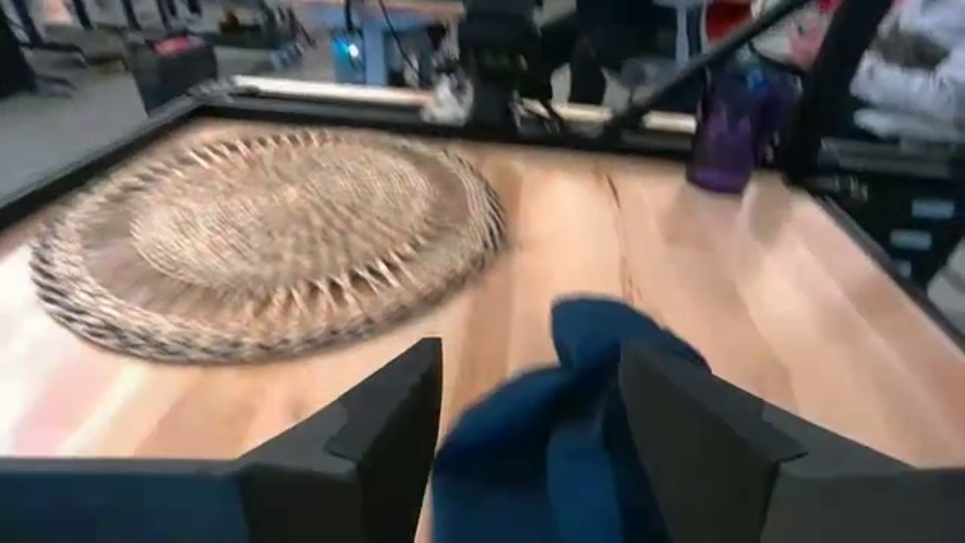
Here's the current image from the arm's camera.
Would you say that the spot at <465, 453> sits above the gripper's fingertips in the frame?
no
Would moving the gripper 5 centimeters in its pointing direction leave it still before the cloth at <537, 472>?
yes
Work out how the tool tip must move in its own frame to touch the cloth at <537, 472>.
1.4 centimeters right, 10.7 centimeters down, 8.5 centimeters forward
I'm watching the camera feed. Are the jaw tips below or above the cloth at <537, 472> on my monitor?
above
